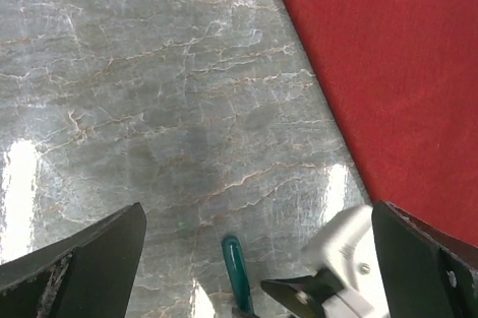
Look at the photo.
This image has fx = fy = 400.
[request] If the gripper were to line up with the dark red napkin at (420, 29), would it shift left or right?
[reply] Right.
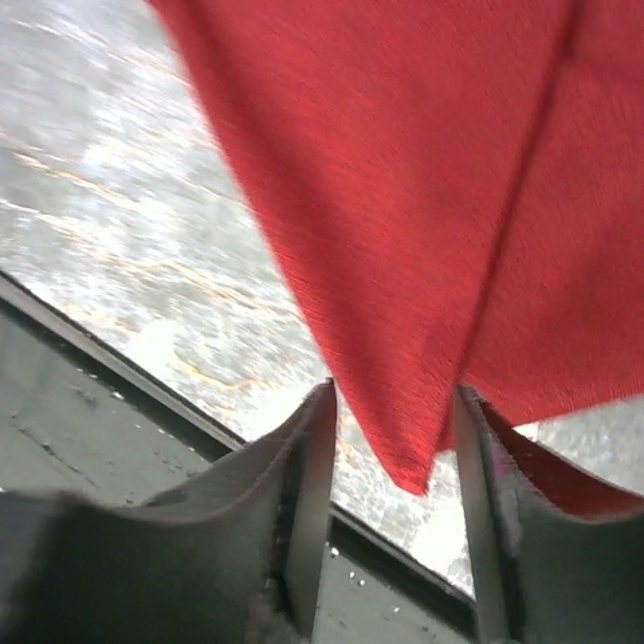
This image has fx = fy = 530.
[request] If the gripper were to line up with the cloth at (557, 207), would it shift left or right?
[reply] Right.
